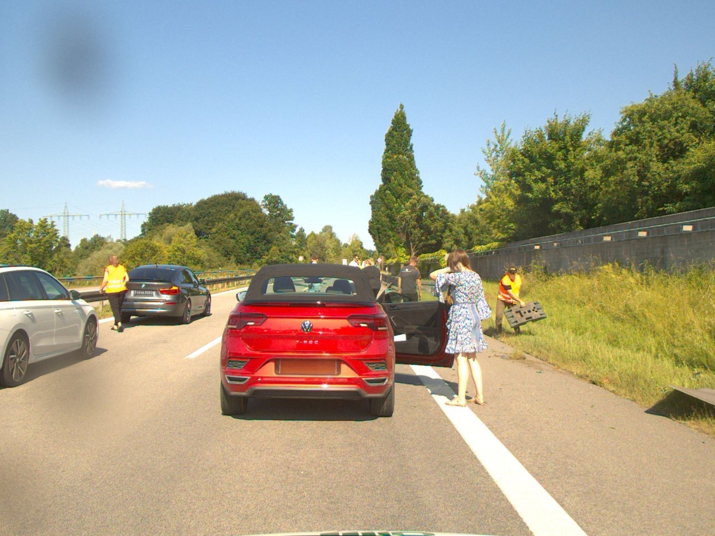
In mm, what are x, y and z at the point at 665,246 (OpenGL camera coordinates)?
(8064, 542, -19125)

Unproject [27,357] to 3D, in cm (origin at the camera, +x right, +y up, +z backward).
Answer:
(-414, -107, -896)

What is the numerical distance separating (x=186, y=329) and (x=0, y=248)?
201 feet

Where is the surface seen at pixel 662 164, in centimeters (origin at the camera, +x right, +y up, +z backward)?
(875, 285, -2095)

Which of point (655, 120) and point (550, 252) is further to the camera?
point (550, 252)

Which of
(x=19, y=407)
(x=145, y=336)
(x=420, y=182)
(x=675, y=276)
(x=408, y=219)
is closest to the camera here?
(x=19, y=407)

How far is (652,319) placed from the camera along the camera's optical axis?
1536cm

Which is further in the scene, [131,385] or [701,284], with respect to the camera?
[701,284]

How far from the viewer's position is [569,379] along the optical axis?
10239 mm

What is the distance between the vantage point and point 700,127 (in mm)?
21048

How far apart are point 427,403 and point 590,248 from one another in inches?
698

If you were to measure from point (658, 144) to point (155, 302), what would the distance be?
53.3 ft

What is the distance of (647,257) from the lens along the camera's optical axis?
66.3 feet

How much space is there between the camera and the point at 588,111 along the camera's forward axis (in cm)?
3001

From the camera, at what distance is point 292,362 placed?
6.98 m

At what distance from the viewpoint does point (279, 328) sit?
683cm

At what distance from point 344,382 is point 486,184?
3910cm

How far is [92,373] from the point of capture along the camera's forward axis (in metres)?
10.1

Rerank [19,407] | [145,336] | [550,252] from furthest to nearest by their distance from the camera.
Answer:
[550,252], [145,336], [19,407]

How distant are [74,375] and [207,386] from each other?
6.92ft

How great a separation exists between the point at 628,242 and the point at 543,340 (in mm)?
8650

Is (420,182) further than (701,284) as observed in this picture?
Yes

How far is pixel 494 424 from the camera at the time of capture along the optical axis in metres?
7.24
